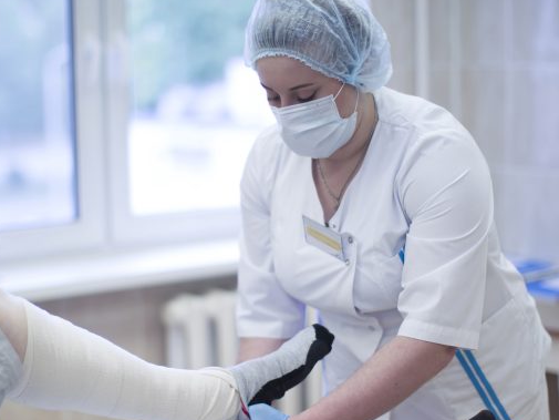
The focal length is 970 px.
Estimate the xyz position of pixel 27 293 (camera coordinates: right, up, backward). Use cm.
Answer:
(-66, -22, -250)

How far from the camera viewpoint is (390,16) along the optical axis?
3.07 meters

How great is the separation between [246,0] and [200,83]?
30 cm

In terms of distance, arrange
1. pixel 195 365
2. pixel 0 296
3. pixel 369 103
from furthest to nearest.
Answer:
pixel 195 365 > pixel 369 103 > pixel 0 296

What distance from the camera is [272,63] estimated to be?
163 cm

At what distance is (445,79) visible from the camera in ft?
10.2

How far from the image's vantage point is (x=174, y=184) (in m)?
3.13

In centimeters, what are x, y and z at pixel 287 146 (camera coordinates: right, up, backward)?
(1, 12, -179)

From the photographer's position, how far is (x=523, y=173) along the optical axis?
2.92 meters

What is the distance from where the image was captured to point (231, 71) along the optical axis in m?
3.17

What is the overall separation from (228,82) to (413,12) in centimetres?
63

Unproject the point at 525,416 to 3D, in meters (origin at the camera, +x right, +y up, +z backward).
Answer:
(0.44, -0.37, -1.75)

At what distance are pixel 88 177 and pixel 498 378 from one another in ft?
5.15

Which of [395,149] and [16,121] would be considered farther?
[16,121]

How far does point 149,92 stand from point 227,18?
0.36m

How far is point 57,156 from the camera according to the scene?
2.89 meters

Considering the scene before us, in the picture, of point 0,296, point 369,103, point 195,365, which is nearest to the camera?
point 0,296

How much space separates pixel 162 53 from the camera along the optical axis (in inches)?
119

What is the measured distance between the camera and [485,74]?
3.02m

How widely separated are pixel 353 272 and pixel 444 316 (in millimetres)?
197

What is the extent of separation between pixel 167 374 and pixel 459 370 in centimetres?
52

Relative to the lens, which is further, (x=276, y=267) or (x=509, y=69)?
(x=509, y=69)

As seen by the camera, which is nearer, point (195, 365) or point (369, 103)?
point (369, 103)
